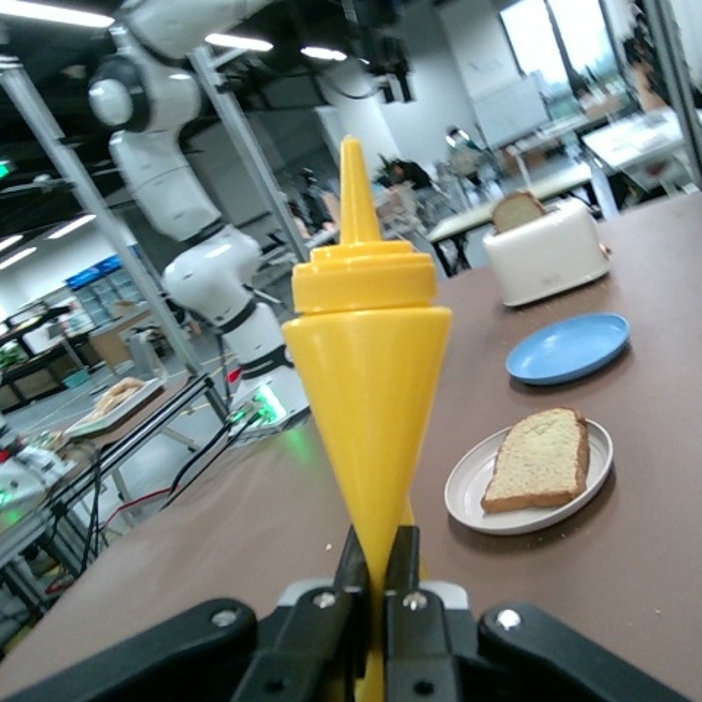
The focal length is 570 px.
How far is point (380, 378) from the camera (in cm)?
13.8
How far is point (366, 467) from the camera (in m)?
0.140
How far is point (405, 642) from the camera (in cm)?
10.2
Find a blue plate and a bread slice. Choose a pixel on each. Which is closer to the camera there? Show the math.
Blue plate: pixel (569, 350), depth ~ 90.2 cm
Bread slice: pixel (543, 461), depth ~ 63.0 cm
Compare the depths: 63.0 < 90.2
Answer: bread slice
